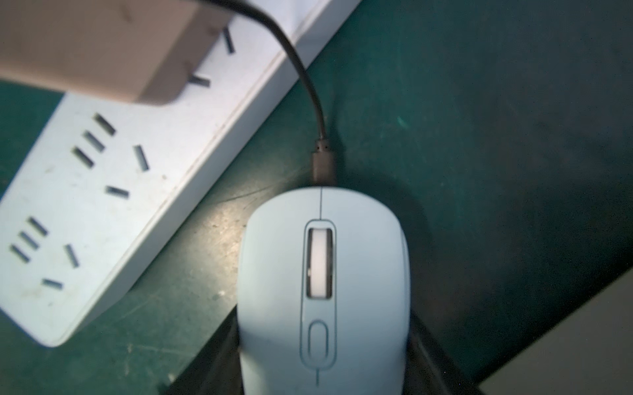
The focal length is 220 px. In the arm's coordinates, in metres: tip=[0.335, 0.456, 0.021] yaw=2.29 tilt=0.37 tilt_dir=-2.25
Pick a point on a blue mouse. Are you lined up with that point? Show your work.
Blue mouse: pixel (322, 291)
Where the gripper would land: (317, 314)
Offset right in the image ≈ 0.003 m
Offset up in the image ≈ 0.022 m
Image right, in the arm's axes = (cos(yaw), sin(yaw)) = (cos(2.29), sin(2.29)) = (-0.659, 0.752)
Image up, in the arm's axes = (-sin(yaw), cos(yaw)) = (-0.752, -0.659)
Move = offset right × image right + offset up × image up = 0.003 × (-0.659, 0.752) + 0.022 × (-0.752, -0.659) = (-0.019, -0.012) m
Goal = tip + move = (0.335, 0.456) + (-0.019, -0.012) = (0.316, 0.444) m
Length of the move = √((-0.019)² + (-0.012)²) = 0.022 m
Lined up (within 0.02 m)? 0.022 ≥ 0.02, so no
